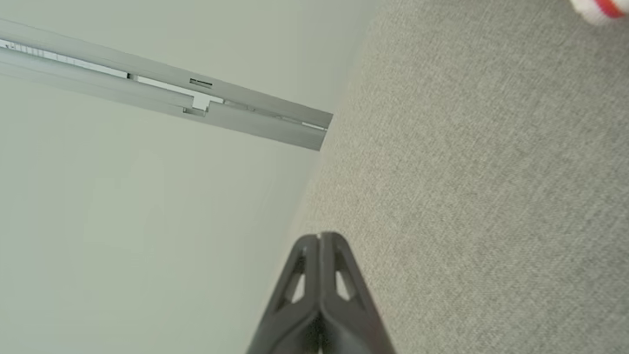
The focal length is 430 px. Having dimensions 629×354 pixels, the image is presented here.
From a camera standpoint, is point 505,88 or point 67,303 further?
point 67,303

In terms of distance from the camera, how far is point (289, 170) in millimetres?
786

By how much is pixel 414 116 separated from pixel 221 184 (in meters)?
0.569

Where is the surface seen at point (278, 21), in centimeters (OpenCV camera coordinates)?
(-5.3, -23.5, 67.0)

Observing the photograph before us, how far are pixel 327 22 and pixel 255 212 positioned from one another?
1.185ft

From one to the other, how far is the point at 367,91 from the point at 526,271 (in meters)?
0.211

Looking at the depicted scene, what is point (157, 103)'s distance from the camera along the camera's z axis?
676 millimetres

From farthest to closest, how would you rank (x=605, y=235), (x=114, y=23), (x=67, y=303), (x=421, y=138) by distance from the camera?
(x=67, y=303) → (x=114, y=23) → (x=421, y=138) → (x=605, y=235)

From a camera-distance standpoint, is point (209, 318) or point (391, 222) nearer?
point (391, 222)

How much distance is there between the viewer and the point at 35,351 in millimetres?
860

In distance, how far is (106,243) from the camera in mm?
776

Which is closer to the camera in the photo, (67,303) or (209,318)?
(67,303)

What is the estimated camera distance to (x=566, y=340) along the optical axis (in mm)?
138

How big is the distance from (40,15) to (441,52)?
58.6 cm

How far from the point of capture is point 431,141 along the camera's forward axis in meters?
0.234

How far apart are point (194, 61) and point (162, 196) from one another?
0.244 meters

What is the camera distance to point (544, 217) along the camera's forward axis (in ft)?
0.517

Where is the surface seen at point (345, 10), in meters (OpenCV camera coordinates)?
(0.049, -0.257, 0.685)

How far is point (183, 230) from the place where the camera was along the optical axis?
80.3 cm

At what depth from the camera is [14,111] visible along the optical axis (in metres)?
0.635

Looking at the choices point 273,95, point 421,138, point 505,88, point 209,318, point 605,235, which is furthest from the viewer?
point 209,318

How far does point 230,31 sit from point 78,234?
0.447 m

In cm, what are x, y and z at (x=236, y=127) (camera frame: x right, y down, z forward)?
(-12.9, -8.2, 72.8)
